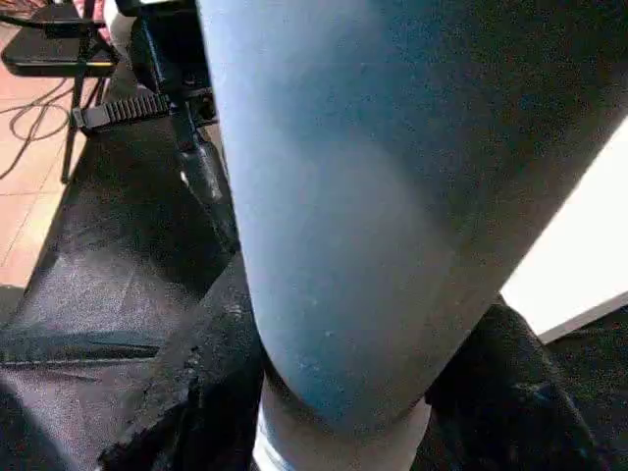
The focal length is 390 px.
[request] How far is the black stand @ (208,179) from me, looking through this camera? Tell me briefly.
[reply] About 21 cm from the camera.
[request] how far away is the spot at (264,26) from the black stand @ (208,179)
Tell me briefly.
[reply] Just about 18 cm.
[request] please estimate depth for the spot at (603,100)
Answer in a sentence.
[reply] I'd estimate 4 cm.
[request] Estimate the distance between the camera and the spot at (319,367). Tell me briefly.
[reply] Maybe 7 cm.
